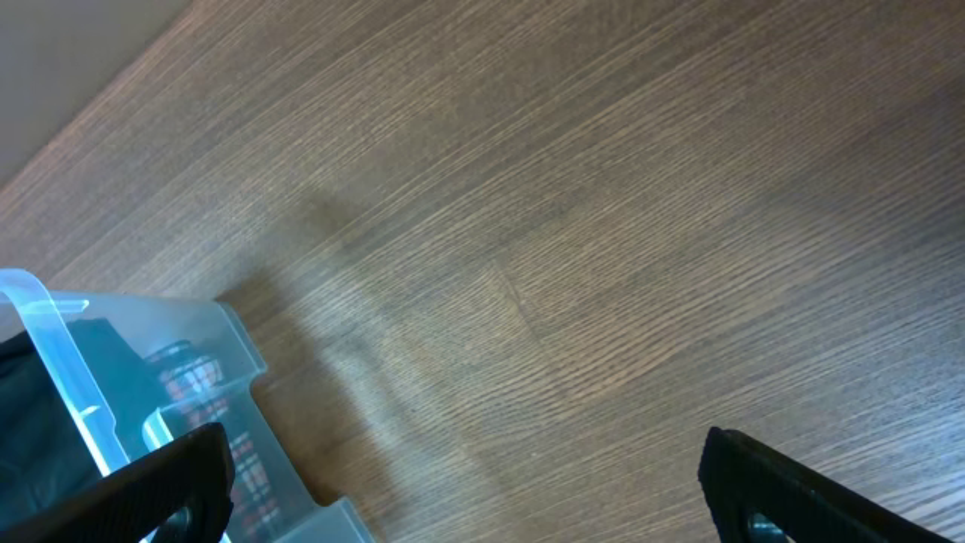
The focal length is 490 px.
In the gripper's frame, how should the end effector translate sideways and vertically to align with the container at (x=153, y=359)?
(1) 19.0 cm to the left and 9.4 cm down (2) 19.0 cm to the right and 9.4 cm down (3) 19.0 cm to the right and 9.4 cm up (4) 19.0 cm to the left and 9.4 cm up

1

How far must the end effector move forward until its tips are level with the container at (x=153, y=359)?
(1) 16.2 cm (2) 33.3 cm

1

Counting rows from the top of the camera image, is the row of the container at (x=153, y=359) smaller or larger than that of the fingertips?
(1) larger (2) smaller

2

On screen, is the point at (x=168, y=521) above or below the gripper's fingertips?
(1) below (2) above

1

